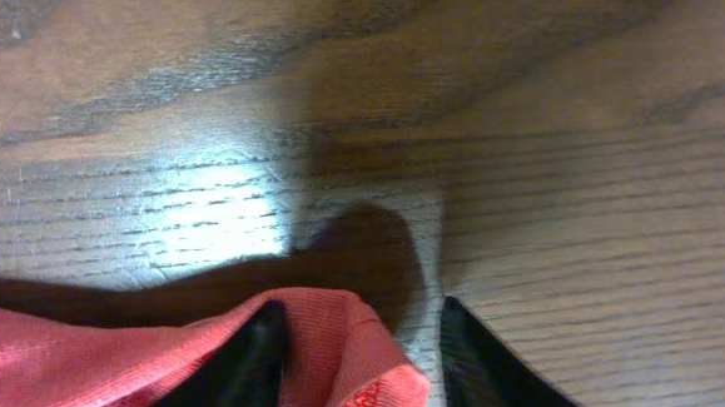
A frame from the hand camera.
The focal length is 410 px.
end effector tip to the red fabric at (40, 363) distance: 3.0 inches
